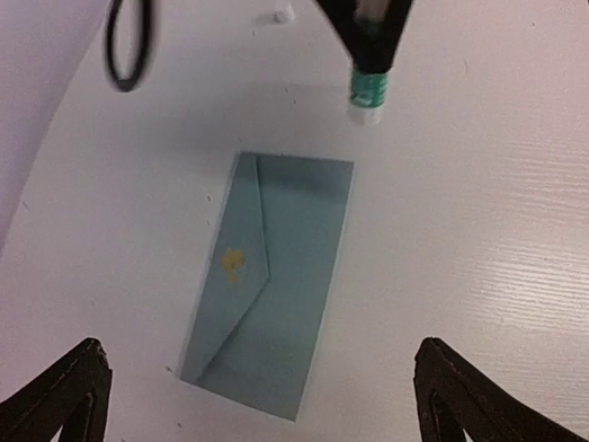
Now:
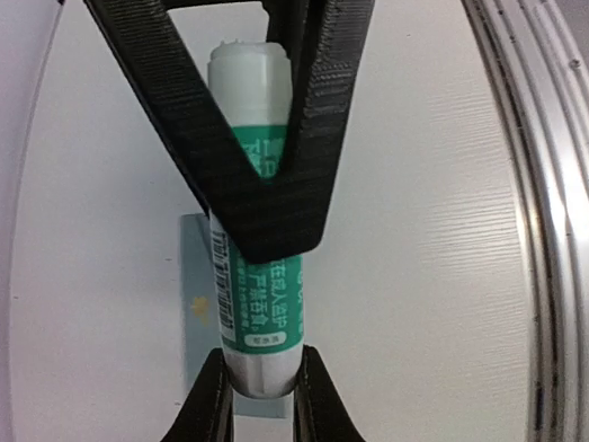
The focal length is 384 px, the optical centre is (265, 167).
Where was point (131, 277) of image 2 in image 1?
[157, 206]
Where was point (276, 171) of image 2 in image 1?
moved
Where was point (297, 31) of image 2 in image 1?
moved
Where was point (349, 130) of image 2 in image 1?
[459, 101]
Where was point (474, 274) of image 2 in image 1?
[565, 299]
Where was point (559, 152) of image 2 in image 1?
out of view
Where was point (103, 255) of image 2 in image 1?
[131, 174]
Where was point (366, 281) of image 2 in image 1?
[445, 276]
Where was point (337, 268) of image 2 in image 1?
[414, 253]
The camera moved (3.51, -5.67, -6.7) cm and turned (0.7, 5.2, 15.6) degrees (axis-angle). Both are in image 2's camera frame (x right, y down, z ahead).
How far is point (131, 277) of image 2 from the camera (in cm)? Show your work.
Same point in image 1: (157, 206)
Lens distortion: too large to triangulate
Estimated depth ≈ 43.3 cm
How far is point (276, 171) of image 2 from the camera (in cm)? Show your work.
Same point in image 1: it moved, so can't triangulate
Estimated depth ≈ 6.9 cm
